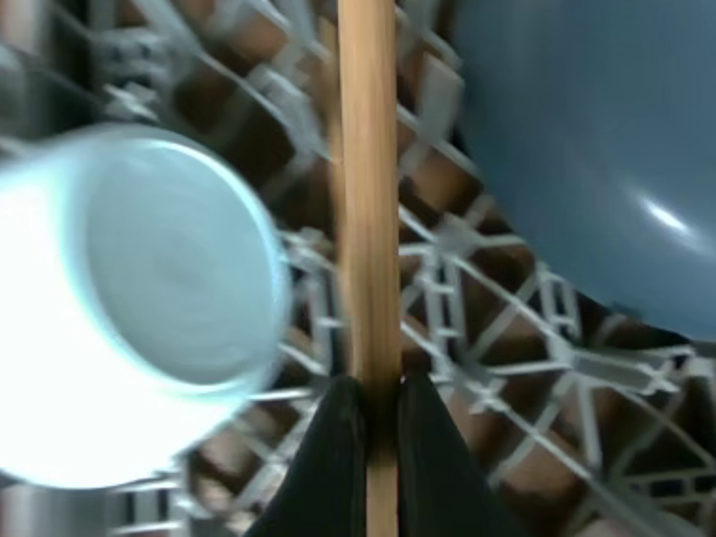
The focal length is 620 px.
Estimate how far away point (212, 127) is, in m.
0.29
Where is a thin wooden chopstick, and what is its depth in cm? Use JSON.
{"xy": [361, 31], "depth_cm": 9.2}
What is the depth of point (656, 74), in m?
0.19
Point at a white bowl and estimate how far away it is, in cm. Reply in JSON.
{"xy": [93, 275], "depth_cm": 16.3}
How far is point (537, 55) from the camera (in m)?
0.20
